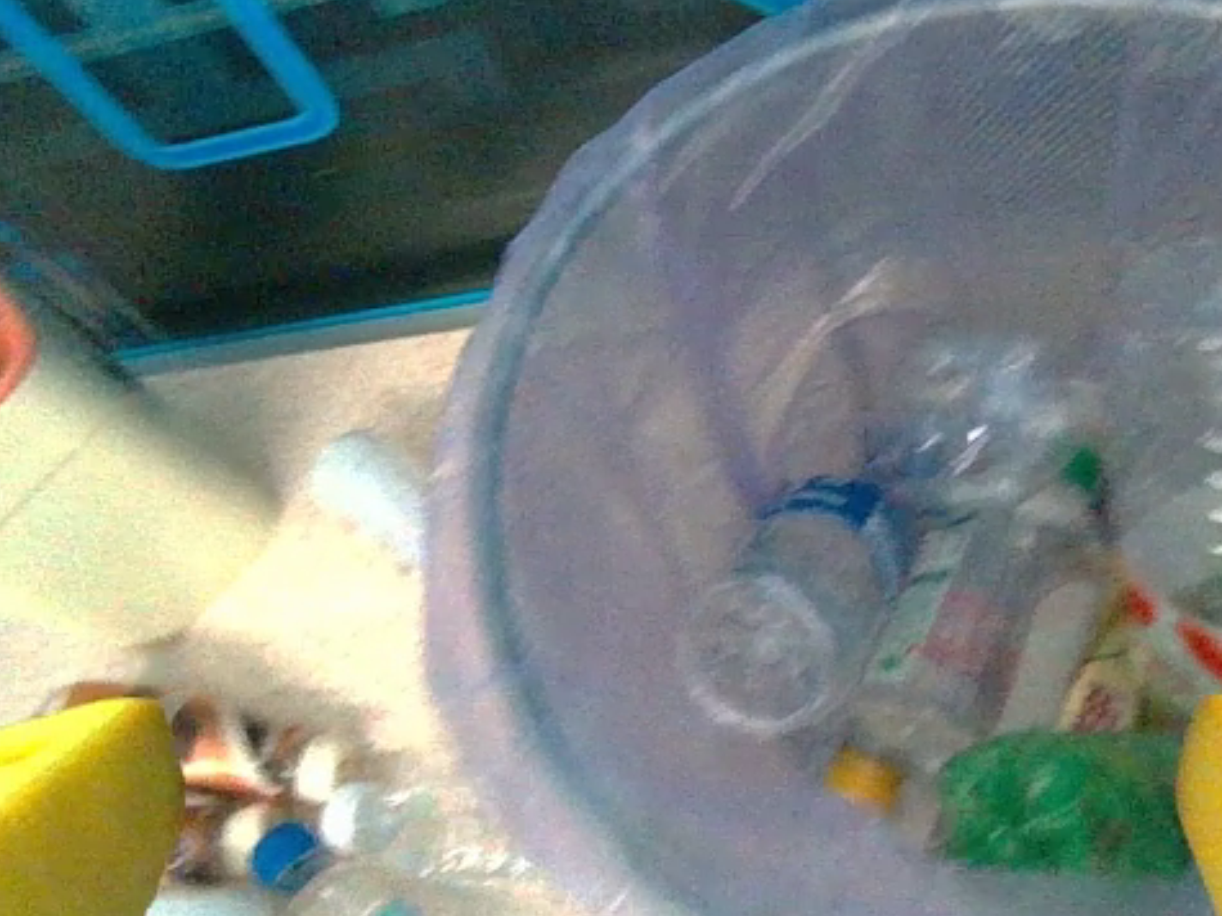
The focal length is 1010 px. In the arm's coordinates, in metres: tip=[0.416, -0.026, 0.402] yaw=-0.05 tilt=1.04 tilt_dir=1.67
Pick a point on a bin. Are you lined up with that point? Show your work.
Bin: pixel (533, 394)
Going straight down, the gripper lands at: (844, 880)
Offset right in the picture ~ -0.068 m
Offset up in the picture ~ 0.117 m
Picture right, in the arm's axes = (cos(yaw), sin(yaw)) = (cos(-0.05), sin(-0.05)) = (0.999, -0.050)
Picture up, in the arm's axes = (-sin(yaw), cos(yaw)) = (0.050, 0.999)
Move = offset right * picture right + offset up * picture up = -0.068 * (0.999, -0.050) + 0.117 * (0.050, 0.999) = (-0.062, 0.120) m
Target = tip + move = (0.416, -0.026) + (-0.062, 0.120) = (0.354, 0.094) m
Distance to move = sqrt((-0.062)**2 + 0.120**2) = 0.135 m
Lined up (within 0.02 m)? 0.135 >= 0.02, so no
